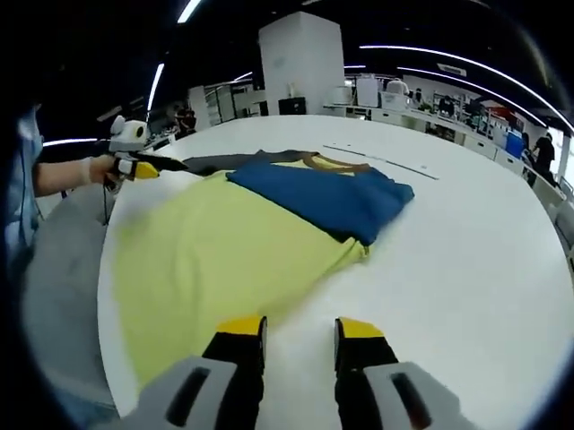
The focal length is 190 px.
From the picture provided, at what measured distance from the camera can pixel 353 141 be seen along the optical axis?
460 mm

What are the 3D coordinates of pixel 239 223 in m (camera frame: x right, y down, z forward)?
(-0.070, -0.007, 0.218)

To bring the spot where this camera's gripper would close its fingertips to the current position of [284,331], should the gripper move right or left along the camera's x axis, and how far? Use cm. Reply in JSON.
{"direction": "left", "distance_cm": 2.0}

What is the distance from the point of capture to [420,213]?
0.21 m

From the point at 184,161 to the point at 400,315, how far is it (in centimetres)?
68.5

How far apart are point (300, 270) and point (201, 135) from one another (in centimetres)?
127.2

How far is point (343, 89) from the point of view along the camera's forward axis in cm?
191.6

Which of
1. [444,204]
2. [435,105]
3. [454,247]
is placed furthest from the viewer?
[435,105]

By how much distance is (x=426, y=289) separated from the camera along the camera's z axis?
12.8cm

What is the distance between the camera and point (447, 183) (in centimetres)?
26.3

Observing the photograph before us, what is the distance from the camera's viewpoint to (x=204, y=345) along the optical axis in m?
0.11

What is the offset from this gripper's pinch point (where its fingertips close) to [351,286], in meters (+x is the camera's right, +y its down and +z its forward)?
(0.032, -0.009, 0.017)

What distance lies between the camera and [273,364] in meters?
0.10

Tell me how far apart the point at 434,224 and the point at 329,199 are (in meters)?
0.14

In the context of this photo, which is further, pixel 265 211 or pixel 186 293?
pixel 265 211

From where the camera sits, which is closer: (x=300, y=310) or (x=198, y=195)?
(x=300, y=310)

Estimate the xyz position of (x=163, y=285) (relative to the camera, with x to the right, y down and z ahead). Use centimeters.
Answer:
(-13.9, 5.8, 15.4)

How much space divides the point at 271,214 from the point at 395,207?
5.94 inches

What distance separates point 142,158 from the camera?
256 mm

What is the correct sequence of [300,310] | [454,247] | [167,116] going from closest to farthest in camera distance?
[300,310], [454,247], [167,116]

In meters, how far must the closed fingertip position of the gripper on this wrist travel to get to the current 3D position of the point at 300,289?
0.02

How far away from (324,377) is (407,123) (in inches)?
101.94

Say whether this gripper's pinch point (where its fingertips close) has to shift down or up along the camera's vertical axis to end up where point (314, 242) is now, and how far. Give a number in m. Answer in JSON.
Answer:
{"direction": "up", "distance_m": 0.043}

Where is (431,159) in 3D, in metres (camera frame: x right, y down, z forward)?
(0.329, -0.171, 0.356)

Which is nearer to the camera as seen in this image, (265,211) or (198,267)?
(198,267)

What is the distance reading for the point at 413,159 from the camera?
0.35 metres

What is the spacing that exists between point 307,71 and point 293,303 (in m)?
2.99
